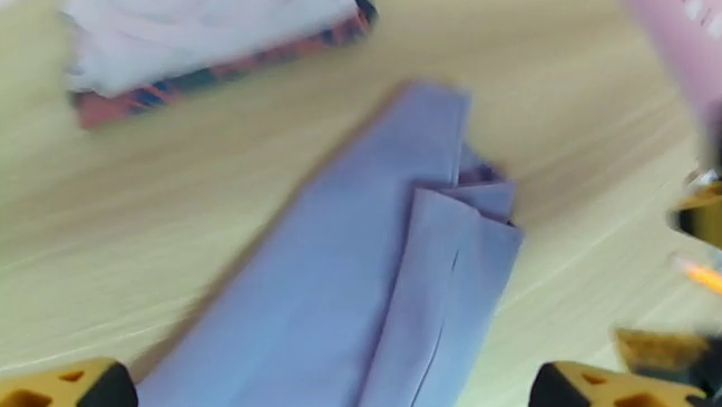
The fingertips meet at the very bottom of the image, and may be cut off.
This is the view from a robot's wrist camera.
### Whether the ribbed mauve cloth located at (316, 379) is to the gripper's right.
no

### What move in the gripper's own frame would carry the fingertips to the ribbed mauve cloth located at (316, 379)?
1.2 centimeters left, 21.0 centimeters down, 15.7 centimeters forward

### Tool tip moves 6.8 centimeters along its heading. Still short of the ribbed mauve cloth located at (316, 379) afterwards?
yes

